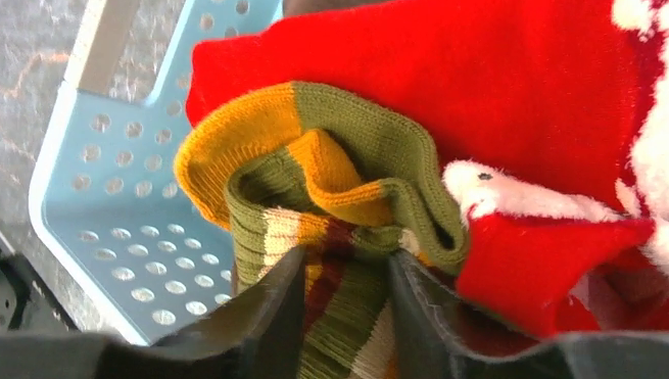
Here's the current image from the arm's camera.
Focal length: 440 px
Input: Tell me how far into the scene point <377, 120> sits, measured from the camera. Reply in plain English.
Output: Seen from the camera, point <377, 120> lies at a depth of 4.9 in.
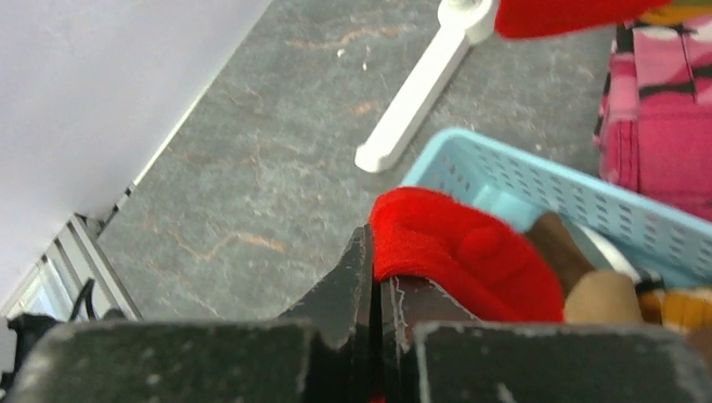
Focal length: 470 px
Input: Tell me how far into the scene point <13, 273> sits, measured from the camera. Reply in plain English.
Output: Seen from the camera, point <13, 273> lies at a depth of 27.4 in.
